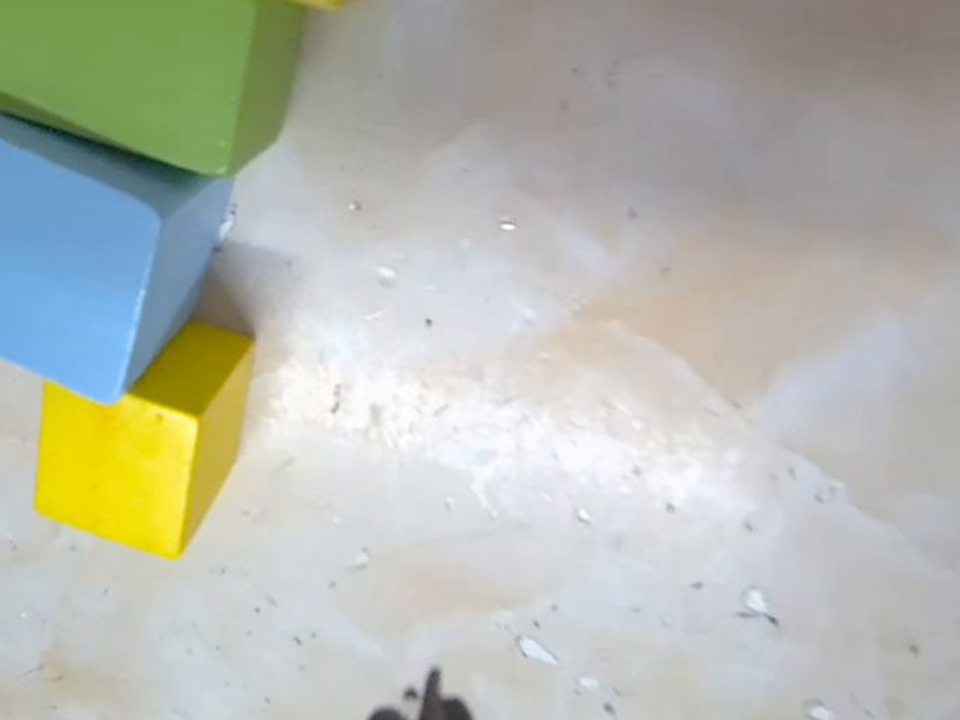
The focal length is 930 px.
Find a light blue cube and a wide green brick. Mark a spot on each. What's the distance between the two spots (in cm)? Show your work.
Light blue cube: pixel (80, 235), depth ≈ 12.6 cm
Wide green brick: pixel (127, 50), depth ≈ 12.3 cm
Difference across the image ≈ 2.4 cm
Depth difference = 12.6 - 12.3 = 0.3 cm
Total distance = √(difference across the image² + depth difference²) = √(2.4² + 0.3²) = 2.4 cm
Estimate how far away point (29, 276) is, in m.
0.13
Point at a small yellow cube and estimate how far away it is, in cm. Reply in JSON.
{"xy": [135, 458], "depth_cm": 14.1}
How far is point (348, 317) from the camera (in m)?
0.16
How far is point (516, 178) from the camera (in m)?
0.14
